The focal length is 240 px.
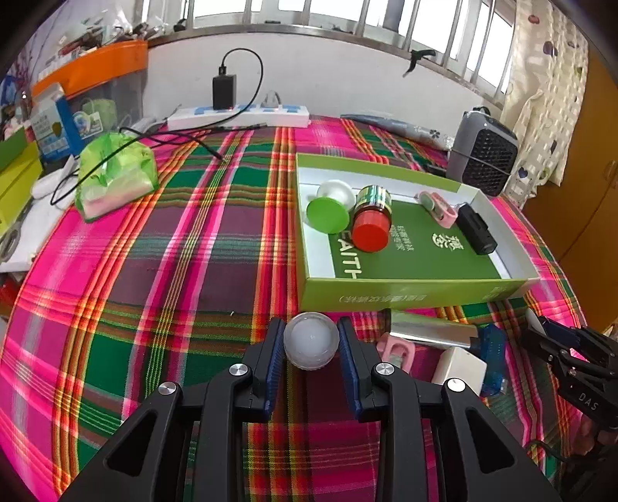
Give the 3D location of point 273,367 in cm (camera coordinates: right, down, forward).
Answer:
(-1.3, 3.9, 8.2)

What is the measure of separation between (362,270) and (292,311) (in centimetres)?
6.0

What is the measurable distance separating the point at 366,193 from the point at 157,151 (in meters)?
0.293

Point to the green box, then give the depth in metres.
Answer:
[406, 291], 0.131 metres

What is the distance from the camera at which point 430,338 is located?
0.427 ft

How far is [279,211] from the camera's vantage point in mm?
202

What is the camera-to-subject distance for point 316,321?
4.43 inches

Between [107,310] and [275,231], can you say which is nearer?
[107,310]

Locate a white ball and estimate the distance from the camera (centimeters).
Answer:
(311, 340), 10.8 centimeters

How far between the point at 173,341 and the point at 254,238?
0.095 m

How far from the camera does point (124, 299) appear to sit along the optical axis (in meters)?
0.127

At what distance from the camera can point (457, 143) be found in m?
0.258

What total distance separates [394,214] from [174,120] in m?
0.384

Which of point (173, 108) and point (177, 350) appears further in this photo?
point (173, 108)

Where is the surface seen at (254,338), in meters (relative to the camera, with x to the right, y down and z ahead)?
(-0.030, 0.043, 0.128)

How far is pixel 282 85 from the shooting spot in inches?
18.20

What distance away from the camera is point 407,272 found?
0.174m

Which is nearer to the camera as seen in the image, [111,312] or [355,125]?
[111,312]

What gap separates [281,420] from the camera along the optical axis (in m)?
0.101
